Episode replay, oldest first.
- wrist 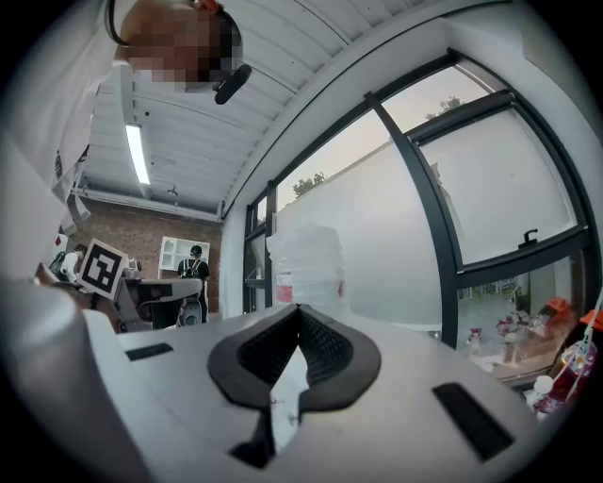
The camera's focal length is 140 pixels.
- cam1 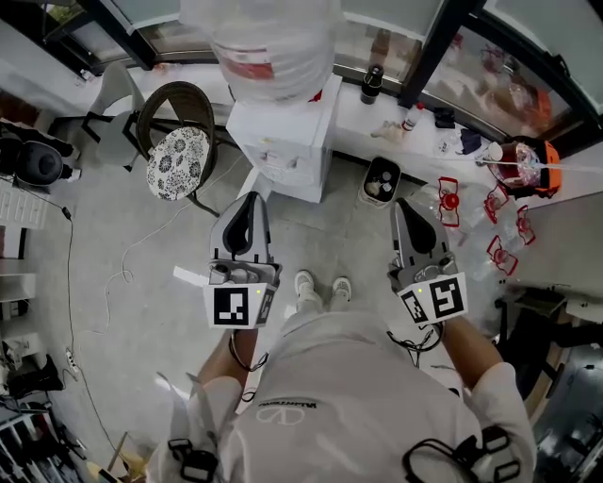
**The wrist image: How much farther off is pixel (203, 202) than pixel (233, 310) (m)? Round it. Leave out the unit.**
0.8

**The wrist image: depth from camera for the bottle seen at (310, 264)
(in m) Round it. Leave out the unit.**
0.4

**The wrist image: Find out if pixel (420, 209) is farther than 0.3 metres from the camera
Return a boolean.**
True

